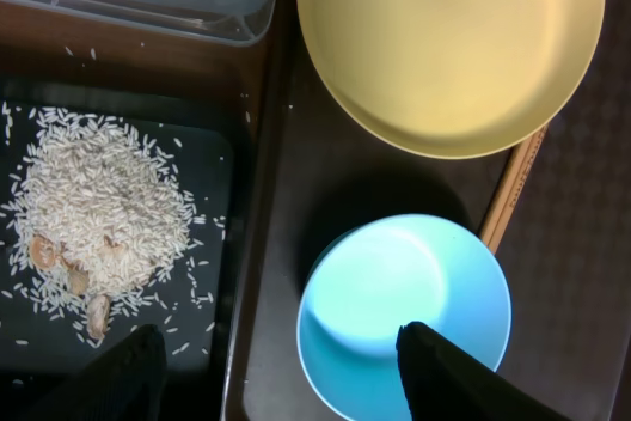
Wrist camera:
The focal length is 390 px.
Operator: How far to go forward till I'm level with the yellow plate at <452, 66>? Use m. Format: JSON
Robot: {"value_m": 0.184}
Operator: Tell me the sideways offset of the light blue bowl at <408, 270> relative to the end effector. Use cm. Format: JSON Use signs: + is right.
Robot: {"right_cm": 8.3}
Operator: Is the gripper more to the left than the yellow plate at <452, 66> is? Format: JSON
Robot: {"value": true}
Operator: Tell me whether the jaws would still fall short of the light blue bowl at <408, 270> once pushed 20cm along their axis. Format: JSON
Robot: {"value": false}
